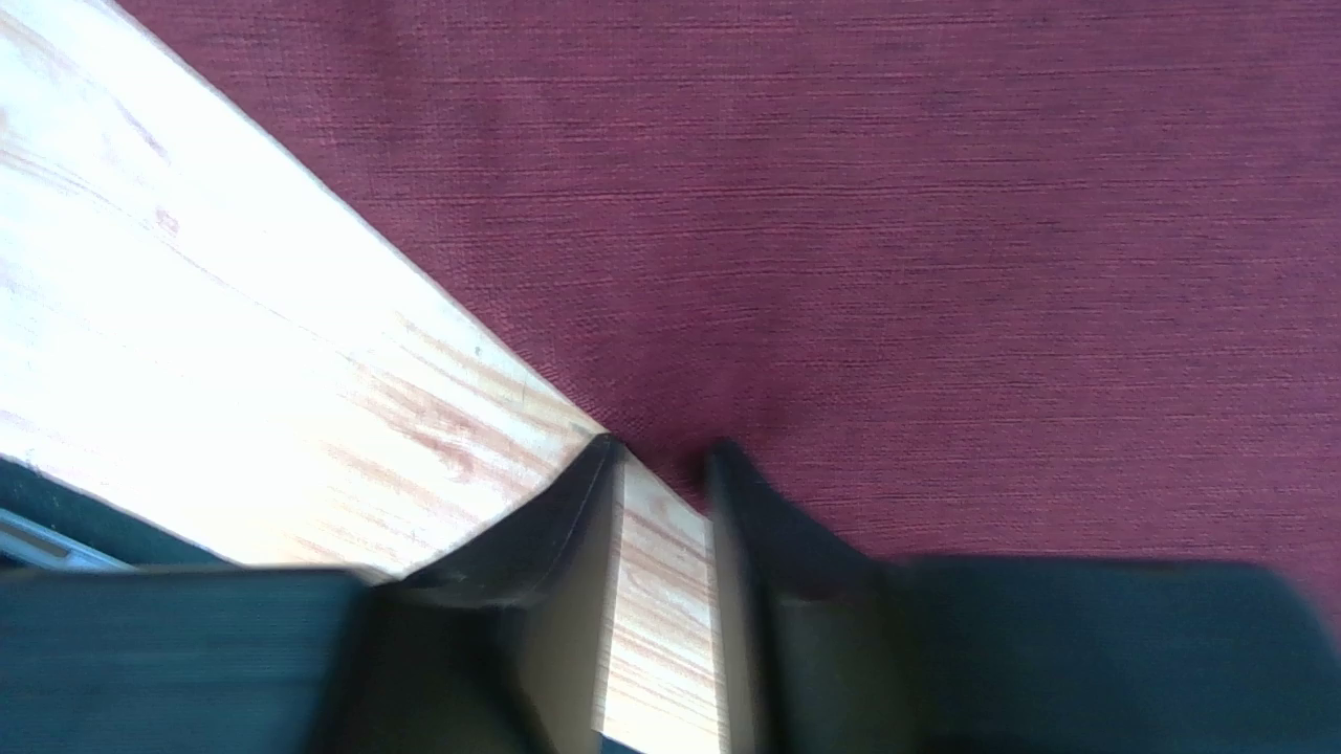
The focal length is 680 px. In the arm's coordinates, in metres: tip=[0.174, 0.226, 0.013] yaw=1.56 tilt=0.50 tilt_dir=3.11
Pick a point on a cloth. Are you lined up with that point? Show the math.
Cloth: at (909, 239)
Where the gripper would land: (659, 448)
Offset right in the picture ≈ 0.049 m
Offset up in the picture ≈ 0.047 m
Picture right, in the arm's axes = (cos(yaw), sin(yaw)) = (cos(1.56), sin(1.56)) = (0.011, 1.000)
Picture up, in the arm's axes = (-sin(yaw), cos(yaw)) = (-1.000, 0.011)
Move = offset right × picture right + offset up × picture up = 0.049 × (0.011, 1.000) + 0.047 × (-1.000, 0.011) = (-0.046, 0.050) m
New position = tip + move = (0.174, 0.226) + (-0.046, 0.050) = (0.128, 0.276) m
Length of the move = √((-0.046)² + 0.050²) = 0.068 m
Lined up (within 0.02 m)? 0.068 ≥ 0.02, so no
